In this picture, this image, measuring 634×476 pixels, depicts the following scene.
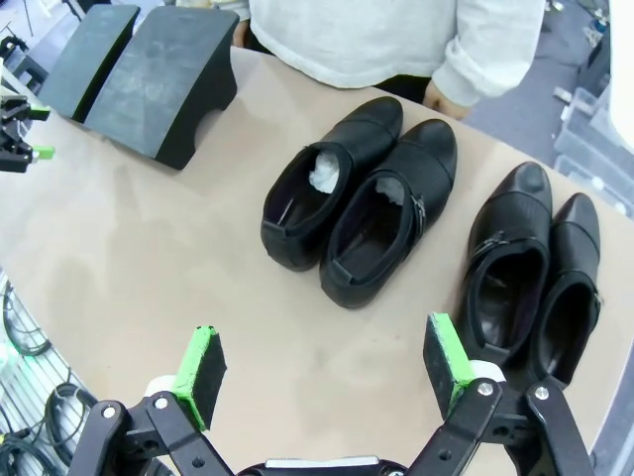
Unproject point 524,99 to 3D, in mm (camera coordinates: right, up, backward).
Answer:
(1031, 738, -1479)

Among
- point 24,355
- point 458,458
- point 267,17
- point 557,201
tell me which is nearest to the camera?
point 458,458

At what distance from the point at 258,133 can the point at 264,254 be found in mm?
186

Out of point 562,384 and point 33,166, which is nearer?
point 562,384

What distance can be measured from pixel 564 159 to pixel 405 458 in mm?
1551

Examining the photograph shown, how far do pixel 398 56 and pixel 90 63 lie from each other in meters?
0.554

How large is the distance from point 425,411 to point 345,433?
0.091 meters

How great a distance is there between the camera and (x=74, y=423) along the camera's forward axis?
525 millimetres

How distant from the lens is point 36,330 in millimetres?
603

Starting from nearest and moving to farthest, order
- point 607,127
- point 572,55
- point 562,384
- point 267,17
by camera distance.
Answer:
point 562,384
point 267,17
point 607,127
point 572,55

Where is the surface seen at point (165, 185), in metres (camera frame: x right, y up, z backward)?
(-0.225, 0.091, -0.494)

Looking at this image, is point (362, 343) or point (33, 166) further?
point (33, 166)

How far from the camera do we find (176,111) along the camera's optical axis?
44.0cm

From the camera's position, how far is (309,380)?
38.0 cm

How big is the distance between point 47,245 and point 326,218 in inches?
19.57

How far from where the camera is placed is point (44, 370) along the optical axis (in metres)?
0.572

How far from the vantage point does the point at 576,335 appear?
11.46 inches

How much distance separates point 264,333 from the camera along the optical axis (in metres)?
0.404

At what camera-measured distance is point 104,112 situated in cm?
48.5

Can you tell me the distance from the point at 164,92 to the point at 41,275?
0.367 meters

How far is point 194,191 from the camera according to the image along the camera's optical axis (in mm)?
482

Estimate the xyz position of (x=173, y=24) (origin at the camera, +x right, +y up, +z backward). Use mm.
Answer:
(-233, 360, -467)
